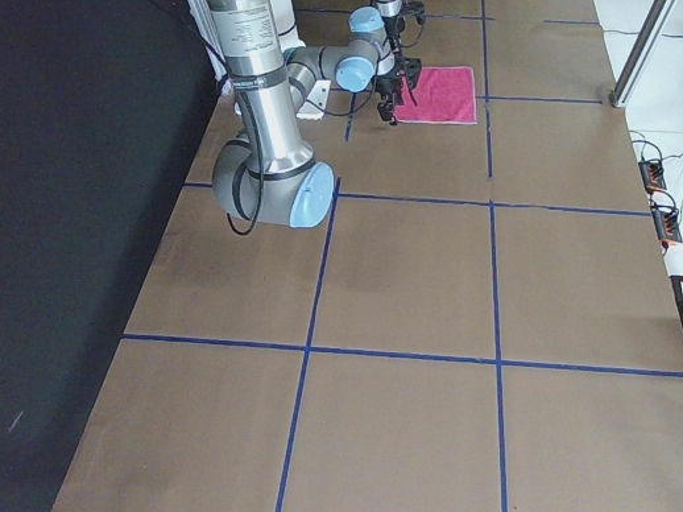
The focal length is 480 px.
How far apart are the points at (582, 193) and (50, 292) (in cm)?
121.4
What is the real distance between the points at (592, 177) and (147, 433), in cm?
117.9
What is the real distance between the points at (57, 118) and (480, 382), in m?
0.956
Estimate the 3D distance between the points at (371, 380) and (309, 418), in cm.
13.9
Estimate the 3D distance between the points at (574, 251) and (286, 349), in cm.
69.8
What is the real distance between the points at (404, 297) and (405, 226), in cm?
19.2
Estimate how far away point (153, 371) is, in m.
0.994
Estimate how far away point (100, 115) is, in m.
1.029
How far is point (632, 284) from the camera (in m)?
1.106
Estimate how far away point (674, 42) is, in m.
1.787
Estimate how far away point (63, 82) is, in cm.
90.7
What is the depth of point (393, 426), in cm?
93.4
